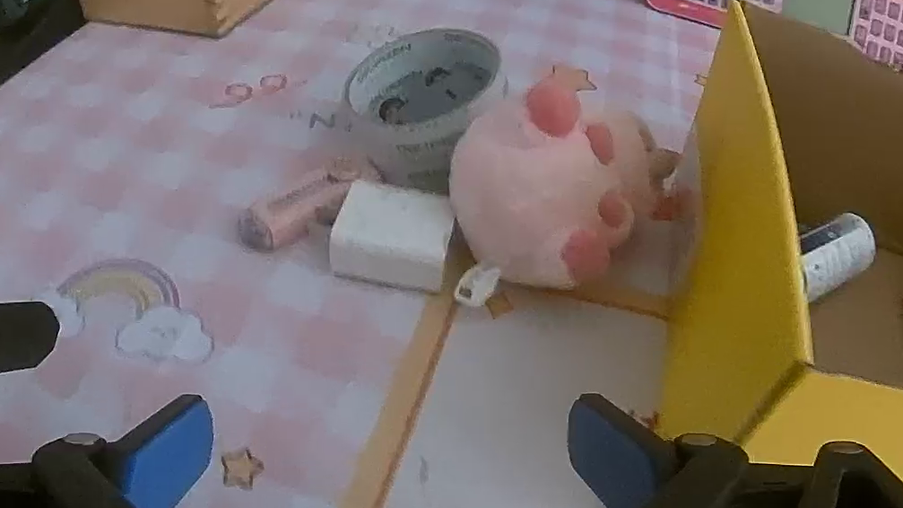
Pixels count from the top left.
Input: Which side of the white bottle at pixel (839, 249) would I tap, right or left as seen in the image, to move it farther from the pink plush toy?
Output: left
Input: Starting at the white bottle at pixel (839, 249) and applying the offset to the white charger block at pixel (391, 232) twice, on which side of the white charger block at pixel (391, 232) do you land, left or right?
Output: left
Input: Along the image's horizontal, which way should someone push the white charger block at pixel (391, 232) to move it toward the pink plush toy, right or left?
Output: right
